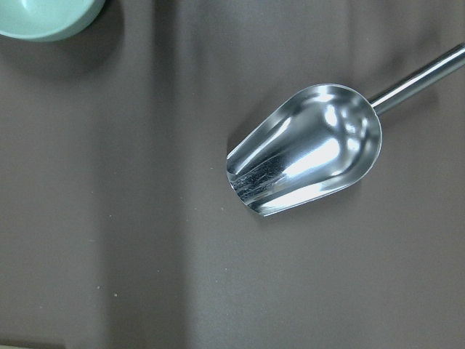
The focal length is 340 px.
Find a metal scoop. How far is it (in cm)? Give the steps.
Pixel: (317, 145)
Opposite edges: (336, 84), (368, 170)
Size in pixels = √((368 − 336)² + (170 − 84)²) = 92 px
Actual size ≈ 8.3 cm
Distance from the camera = focal length × actual size ÷ size in pixels = 340 × 8.3 ÷ 92 = 30.7 cm
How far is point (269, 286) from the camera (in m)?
0.348
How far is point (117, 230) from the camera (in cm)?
34.5
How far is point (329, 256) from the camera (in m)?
0.346
